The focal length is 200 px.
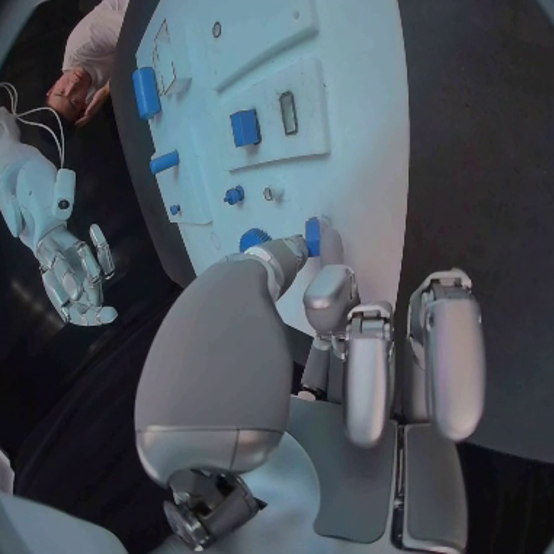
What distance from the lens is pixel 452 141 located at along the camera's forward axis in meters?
0.07

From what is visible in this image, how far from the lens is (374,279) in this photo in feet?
0.48

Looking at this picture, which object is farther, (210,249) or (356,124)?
(210,249)

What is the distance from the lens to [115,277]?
847 millimetres

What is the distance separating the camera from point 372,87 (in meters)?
0.09

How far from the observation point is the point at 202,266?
0.37 meters

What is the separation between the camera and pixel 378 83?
0.284 ft

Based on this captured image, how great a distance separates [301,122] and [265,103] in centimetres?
3.5

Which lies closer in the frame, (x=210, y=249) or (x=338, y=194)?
(x=338, y=194)

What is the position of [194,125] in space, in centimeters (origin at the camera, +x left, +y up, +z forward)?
(10.3, 14.8, 20.6)

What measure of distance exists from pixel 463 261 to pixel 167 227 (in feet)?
1.69

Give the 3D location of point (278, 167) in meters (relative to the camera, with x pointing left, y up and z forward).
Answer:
(0.000, 0.075, 0.161)

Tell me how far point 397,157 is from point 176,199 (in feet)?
1.01

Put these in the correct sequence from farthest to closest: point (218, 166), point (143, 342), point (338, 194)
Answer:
point (143, 342)
point (218, 166)
point (338, 194)

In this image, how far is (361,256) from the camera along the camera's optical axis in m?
0.15

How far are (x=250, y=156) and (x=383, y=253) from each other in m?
0.13

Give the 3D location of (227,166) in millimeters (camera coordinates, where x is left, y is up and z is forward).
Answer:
(52, 92, 192)

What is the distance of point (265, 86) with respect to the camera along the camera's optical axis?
126mm

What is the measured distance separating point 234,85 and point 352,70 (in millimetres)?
108

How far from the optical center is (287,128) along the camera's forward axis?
132 millimetres

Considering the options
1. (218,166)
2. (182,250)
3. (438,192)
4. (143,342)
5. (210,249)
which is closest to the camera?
(438,192)

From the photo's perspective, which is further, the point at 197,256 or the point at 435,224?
the point at 197,256

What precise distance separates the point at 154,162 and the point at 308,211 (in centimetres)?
20.5
